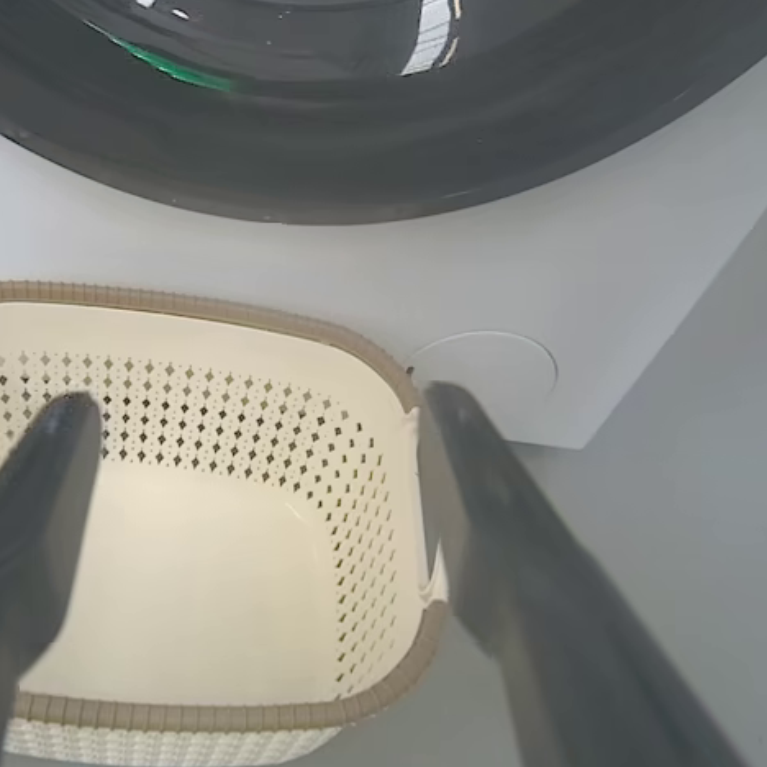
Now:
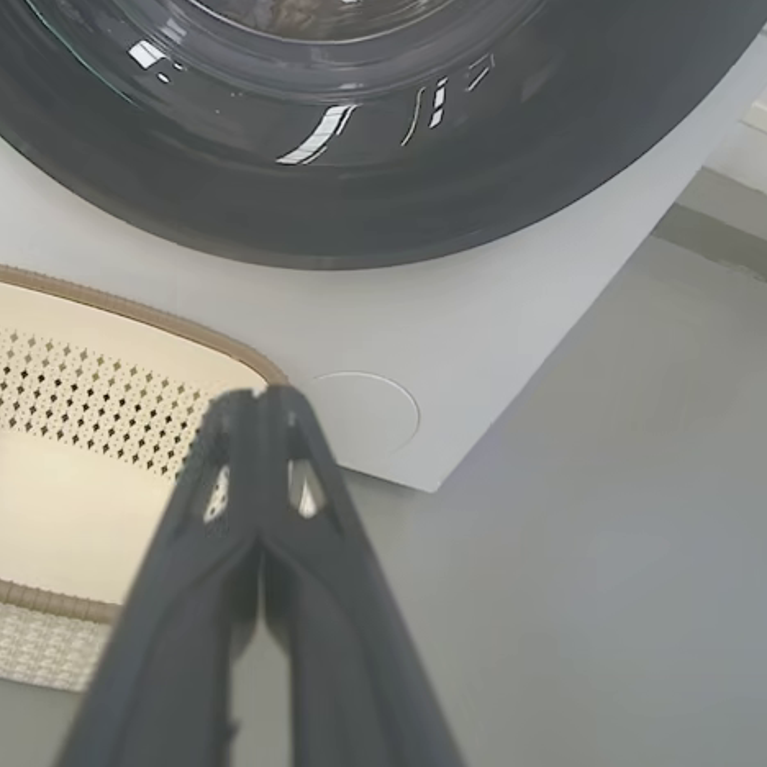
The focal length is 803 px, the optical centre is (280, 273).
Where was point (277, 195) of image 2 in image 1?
[350, 139]
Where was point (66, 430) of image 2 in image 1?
[147, 450]
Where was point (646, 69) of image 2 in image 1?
out of view
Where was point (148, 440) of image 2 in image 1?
[241, 447]
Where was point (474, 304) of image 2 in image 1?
[619, 225]
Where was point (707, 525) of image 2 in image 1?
out of view
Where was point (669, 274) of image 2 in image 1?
out of view
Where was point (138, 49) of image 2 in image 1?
out of view
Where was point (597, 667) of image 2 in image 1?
out of view
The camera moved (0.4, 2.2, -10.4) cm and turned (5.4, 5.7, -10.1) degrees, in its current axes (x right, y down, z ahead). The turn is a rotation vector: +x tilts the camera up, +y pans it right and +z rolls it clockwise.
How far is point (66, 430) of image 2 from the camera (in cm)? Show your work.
Match in image 1: (147, 450)
Lens distortion: small
Corrected for the turn = (147, 450) rotated by (-5.4, -5.7, 10.1) degrees = (22, 501)
Disparity in y = 501 - 430 = 71 px
Pixels from centre = 501 - 273 = 228 px
Depth = (focal length · move down - pixels from centre · move ahead) / disparity = (803 · 2.2 - 228 · (-10.4)) / 71 = (1766.6 - (-2371.2)) / 71 = 4137.8 / 71 = 58.3 cm
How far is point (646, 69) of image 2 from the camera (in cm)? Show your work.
Match in image 1: out of view, so can't triangulate
Depth by eye ≈ 39.7 cm
